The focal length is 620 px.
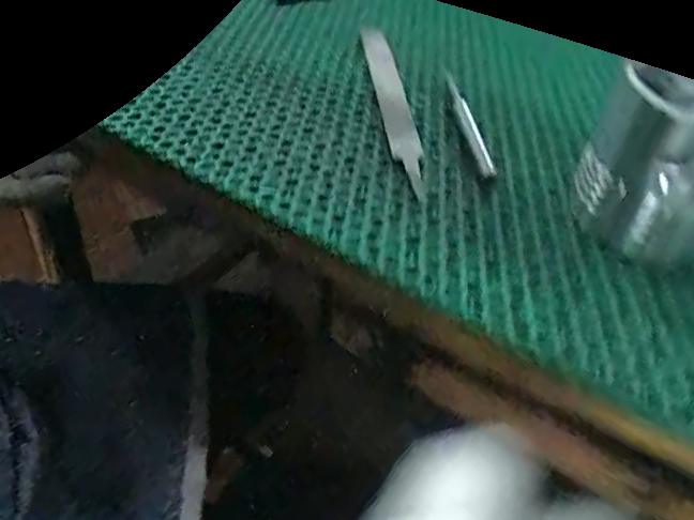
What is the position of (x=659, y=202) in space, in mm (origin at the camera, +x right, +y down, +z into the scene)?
(148, -27, 293)

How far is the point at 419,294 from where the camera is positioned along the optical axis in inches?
11.52

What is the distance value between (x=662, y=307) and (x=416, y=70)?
0.26 meters

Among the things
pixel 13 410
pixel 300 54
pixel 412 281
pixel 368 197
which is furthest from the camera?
pixel 300 54

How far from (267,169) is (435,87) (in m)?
0.15

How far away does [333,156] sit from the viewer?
37.4 cm

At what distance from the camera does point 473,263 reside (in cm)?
31.0

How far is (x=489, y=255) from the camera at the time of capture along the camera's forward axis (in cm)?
31.4

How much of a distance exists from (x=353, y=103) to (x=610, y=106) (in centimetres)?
17.5

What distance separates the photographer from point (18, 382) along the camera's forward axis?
39.2 cm

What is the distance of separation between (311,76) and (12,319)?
259 mm

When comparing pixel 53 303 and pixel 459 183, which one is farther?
pixel 53 303

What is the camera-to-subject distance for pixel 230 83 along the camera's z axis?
43.5 cm

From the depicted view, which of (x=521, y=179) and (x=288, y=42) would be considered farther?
(x=288, y=42)

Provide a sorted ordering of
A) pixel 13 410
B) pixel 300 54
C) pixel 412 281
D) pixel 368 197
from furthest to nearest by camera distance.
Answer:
pixel 300 54 > pixel 13 410 > pixel 368 197 > pixel 412 281

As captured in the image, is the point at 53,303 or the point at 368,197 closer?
the point at 368,197

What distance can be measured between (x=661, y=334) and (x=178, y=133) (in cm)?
29.2

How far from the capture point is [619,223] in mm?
304

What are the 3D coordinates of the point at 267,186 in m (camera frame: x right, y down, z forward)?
(-0.045, -0.042, 0.349)

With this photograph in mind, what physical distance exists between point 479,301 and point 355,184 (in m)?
0.10

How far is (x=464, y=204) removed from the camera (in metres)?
0.34

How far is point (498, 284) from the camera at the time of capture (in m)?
0.30

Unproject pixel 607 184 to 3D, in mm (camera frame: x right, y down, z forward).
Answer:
(130, -38, 306)
